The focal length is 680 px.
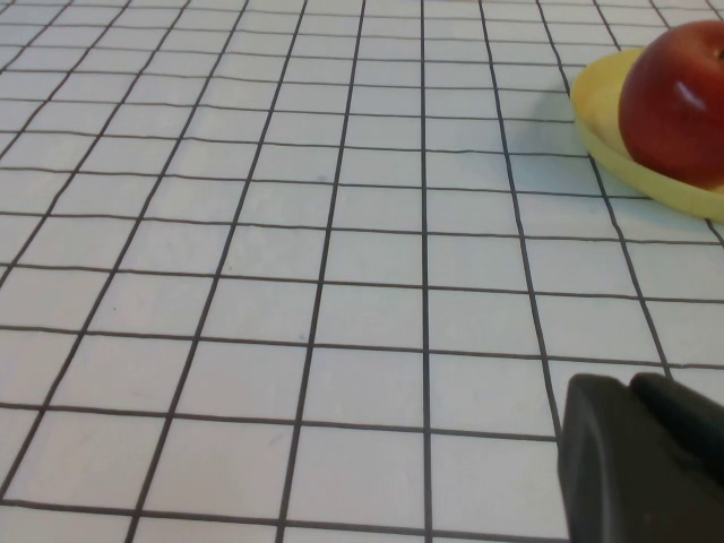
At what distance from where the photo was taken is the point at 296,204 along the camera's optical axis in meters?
0.363

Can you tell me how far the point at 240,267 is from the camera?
32.6cm

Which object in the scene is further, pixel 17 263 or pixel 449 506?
pixel 17 263

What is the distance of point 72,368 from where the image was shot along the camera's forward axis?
0.925 feet

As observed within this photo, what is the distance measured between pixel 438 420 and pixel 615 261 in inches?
5.03

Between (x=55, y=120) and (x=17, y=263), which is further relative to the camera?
(x=55, y=120)

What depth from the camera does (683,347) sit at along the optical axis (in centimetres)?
28.5

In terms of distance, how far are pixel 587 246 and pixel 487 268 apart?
0.173ft

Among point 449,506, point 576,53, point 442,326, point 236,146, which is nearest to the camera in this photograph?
point 449,506

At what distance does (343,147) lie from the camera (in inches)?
15.84

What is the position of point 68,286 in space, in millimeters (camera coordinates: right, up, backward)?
(-134, -3, -318)

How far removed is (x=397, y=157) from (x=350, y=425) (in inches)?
7.32

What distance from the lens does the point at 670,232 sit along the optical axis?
0.339 metres

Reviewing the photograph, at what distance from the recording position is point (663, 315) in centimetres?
29.9

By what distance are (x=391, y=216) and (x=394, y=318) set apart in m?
0.073

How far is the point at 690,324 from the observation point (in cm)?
29.5

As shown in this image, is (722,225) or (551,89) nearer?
(722,225)

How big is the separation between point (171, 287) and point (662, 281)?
0.739ft

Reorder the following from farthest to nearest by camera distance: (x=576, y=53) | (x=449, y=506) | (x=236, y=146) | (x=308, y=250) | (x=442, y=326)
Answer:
(x=576, y=53), (x=236, y=146), (x=308, y=250), (x=442, y=326), (x=449, y=506)

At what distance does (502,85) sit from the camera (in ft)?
1.497

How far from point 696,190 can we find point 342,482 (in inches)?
8.82

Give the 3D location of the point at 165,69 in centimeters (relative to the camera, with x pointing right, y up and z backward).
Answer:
(-13.4, 14.7, -48.0)

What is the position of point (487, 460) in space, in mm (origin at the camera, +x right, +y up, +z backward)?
(47, -65, -247)
